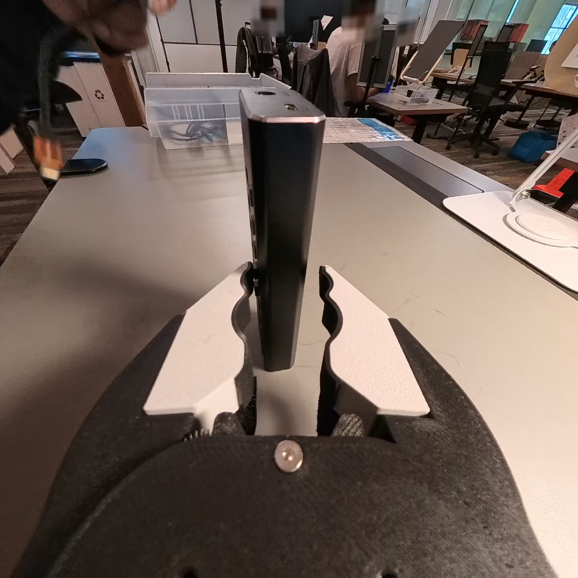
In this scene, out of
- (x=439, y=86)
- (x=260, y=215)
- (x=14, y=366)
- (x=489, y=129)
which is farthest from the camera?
(x=439, y=86)

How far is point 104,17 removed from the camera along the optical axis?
0.727 ft

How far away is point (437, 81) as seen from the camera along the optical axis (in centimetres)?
379.9

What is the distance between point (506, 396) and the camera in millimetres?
184

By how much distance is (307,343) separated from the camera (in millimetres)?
208

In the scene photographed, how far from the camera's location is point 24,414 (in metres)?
0.162

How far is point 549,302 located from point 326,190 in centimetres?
31.8

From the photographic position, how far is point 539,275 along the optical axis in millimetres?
282

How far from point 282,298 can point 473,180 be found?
1.768 ft

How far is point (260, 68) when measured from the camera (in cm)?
351.0

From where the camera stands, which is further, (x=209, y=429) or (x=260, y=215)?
(x=260, y=215)

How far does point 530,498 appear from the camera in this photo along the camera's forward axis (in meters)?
0.143

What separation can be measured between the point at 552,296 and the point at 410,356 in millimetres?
302

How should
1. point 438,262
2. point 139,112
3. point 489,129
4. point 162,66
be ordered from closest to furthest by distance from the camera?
point 438,262 → point 139,112 → point 489,129 → point 162,66

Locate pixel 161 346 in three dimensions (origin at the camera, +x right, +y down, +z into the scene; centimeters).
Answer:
(-4.2, 1.9, 8.0)

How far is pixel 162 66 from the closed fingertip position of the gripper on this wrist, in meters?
6.791

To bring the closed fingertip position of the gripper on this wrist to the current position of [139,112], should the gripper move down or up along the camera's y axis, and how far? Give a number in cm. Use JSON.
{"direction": "up", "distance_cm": 170.4}

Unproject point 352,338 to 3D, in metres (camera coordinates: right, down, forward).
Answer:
(0.023, 0.017, 0.086)

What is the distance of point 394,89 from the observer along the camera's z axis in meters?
2.591

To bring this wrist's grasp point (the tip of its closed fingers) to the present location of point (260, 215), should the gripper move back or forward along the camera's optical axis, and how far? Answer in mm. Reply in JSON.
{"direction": "back", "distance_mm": 58}

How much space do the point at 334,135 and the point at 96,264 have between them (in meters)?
0.606

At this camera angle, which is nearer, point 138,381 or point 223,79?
point 138,381

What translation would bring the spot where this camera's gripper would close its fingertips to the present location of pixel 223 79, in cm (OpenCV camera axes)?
(-16.4, -51.4, 45.7)

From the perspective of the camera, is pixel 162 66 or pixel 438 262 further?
pixel 162 66

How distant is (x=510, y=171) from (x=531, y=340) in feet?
12.973

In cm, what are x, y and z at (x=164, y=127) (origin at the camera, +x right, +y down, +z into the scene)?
(-24.7, -31.9, 47.9)

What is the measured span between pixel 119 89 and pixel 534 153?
186.15 inches
